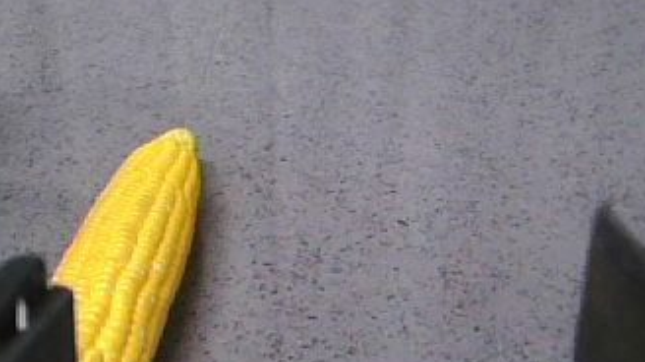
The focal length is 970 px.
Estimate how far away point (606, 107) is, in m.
0.568
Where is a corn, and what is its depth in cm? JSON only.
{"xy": [122, 262], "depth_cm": 37.4}
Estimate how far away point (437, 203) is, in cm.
48.5
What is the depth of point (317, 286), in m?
0.433
